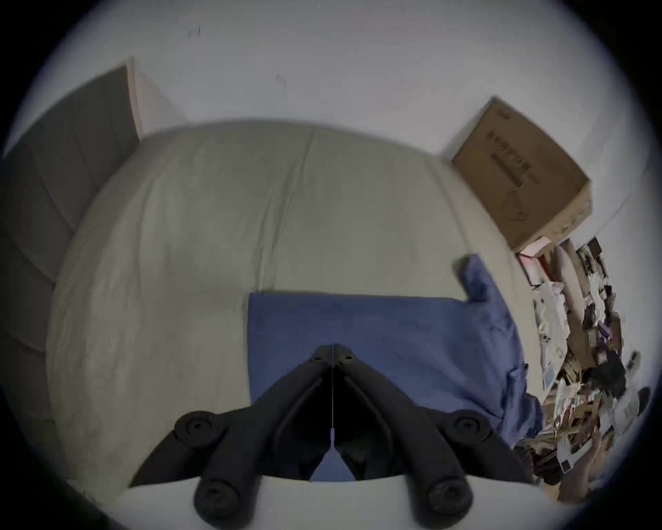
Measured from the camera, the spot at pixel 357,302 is 29cm away.
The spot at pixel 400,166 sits 58cm from the camera.
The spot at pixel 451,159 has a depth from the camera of 85cm.
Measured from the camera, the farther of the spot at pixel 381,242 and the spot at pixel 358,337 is the spot at pixel 381,242.
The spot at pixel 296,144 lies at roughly 49cm from the camera.
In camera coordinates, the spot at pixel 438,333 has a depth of 31cm.
